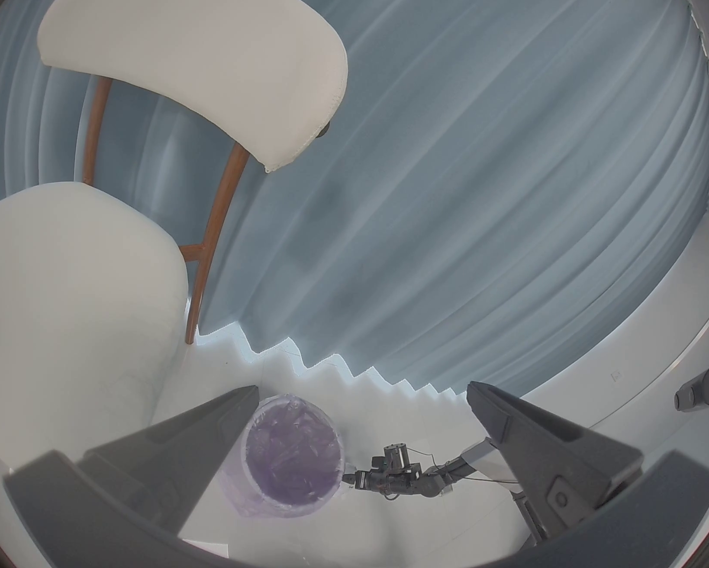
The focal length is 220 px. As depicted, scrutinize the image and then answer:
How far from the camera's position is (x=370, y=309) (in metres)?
0.640

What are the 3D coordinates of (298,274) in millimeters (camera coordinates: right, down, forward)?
(-127, -22, 506)

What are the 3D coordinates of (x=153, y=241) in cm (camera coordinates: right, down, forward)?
(-29.4, -6.1, 25.8)

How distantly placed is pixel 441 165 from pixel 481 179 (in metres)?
0.087

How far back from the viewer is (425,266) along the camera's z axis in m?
0.510

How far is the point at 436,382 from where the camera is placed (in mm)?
1033

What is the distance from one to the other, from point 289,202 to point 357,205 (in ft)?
0.452

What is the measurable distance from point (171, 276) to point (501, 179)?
59.4 centimetres

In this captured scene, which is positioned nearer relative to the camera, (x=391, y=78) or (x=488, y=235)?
(x=391, y=78)

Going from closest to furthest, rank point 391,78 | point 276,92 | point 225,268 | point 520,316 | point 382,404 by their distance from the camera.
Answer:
point 276,92
point 391,78
point 225,268
point 520,316
point 382,404

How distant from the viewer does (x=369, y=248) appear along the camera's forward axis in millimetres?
549

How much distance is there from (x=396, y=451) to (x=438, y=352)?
0.434 m

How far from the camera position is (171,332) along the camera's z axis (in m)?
0.216

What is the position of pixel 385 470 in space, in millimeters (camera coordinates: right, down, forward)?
(86, 527, 523)

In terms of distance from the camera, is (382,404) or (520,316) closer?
(520,316)

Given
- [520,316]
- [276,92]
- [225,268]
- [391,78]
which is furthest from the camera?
[520,316]

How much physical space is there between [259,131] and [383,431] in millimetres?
1026

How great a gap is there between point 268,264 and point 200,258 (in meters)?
0.185

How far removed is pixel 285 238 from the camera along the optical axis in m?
0.491

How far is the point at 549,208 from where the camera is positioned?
1.435 feet

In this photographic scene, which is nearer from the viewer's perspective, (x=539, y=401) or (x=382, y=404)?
(x=382, y=404)

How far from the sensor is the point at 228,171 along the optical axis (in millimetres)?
270

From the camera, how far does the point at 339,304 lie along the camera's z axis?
2.163 ft
